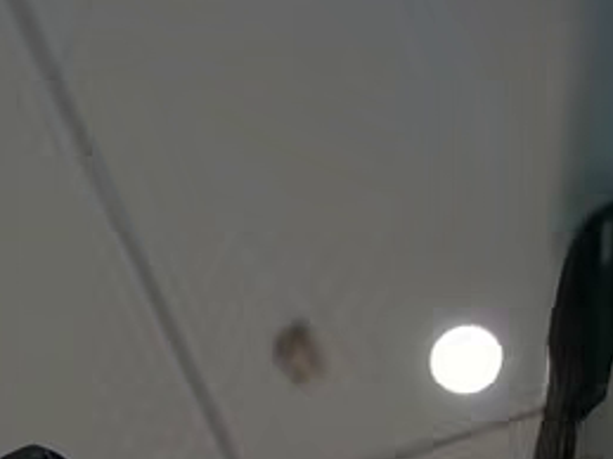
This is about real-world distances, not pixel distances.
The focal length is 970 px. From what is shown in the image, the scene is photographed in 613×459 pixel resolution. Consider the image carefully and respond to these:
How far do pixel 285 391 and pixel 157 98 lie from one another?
20.7 cm

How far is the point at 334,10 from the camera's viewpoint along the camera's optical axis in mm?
583

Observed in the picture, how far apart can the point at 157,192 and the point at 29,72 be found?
114 millimetres

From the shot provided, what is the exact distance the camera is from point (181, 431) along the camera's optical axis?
2.140ft

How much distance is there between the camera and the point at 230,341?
2.079ft

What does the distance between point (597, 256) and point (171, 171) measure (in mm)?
264

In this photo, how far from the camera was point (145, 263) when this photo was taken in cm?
63.4

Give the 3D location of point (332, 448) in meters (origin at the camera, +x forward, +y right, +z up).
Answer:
(0.639, 0.018, -0.148)

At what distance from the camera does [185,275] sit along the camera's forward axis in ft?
2.066

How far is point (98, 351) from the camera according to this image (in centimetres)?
65.7

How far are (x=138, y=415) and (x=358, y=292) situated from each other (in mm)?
181

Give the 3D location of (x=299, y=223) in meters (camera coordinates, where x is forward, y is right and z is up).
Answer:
(0.612, -0.005, 0.003)

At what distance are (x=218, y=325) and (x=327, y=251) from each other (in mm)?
88

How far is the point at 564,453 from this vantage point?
1.851 feet

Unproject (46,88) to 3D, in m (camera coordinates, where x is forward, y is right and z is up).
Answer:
(0.628, -0.168, 0.090)

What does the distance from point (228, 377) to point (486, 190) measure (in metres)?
0.206

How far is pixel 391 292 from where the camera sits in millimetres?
617

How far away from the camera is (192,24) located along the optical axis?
59.9 centimetres
